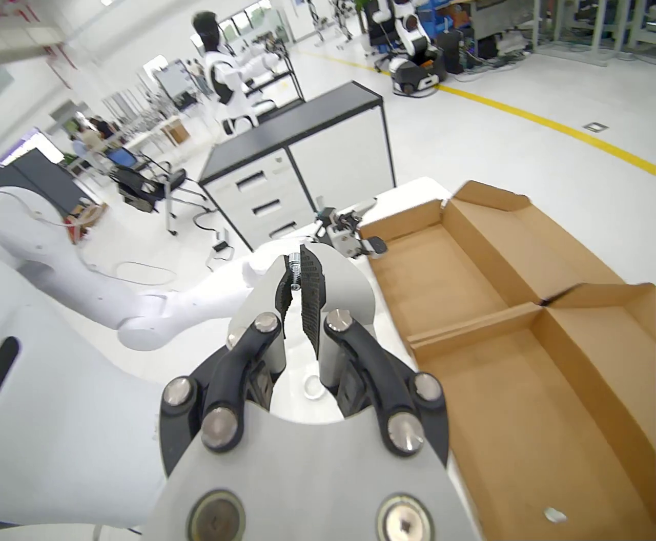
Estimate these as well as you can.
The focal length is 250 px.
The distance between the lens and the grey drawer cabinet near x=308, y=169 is 92.5 cm.
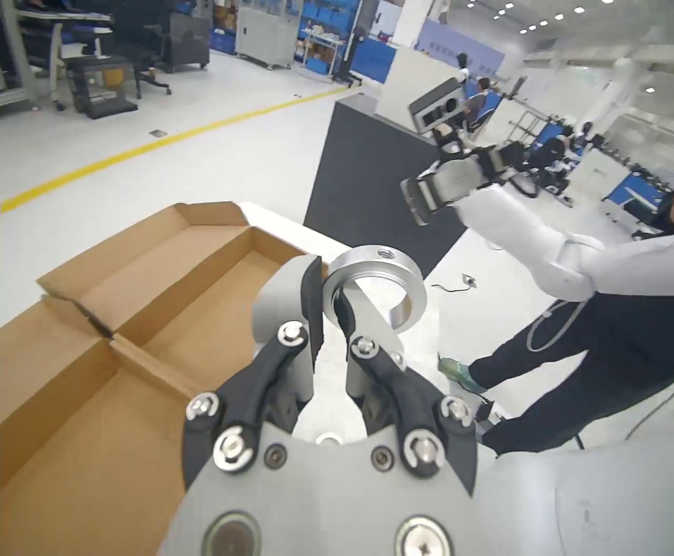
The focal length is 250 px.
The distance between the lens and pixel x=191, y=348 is 40.2 cm.
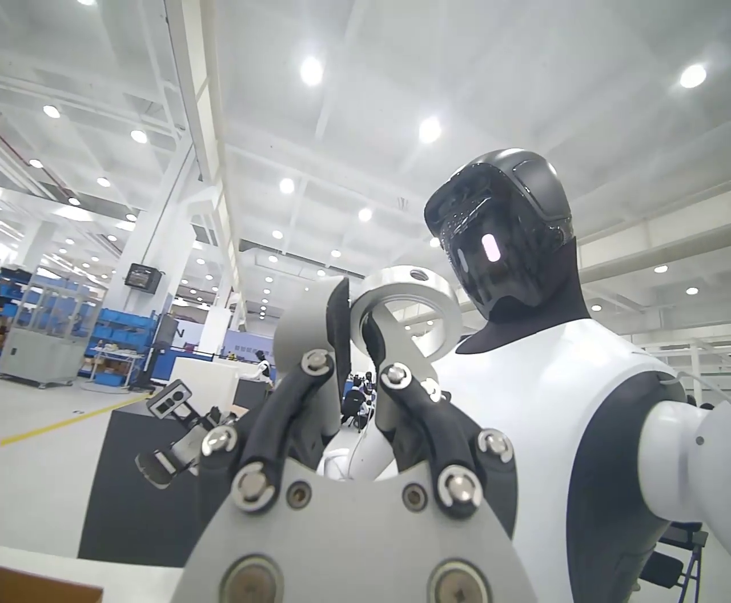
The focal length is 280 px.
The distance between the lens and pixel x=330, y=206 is 558.4 cm.
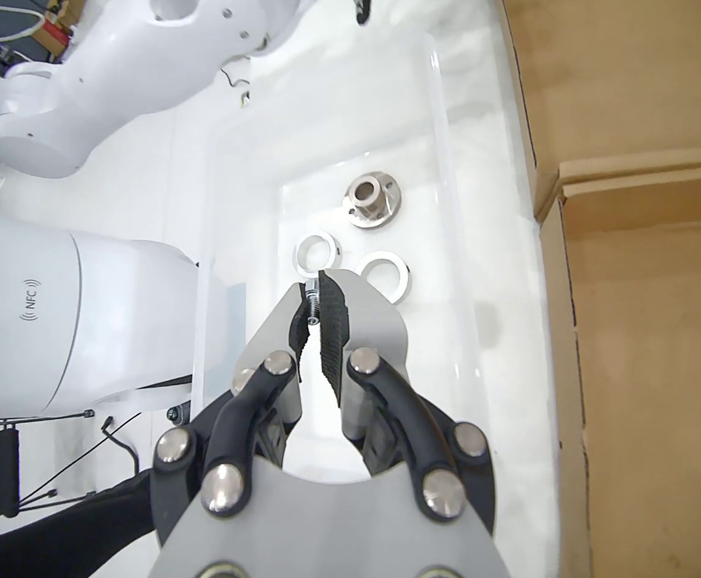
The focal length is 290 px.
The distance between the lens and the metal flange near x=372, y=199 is 25.8 cm.
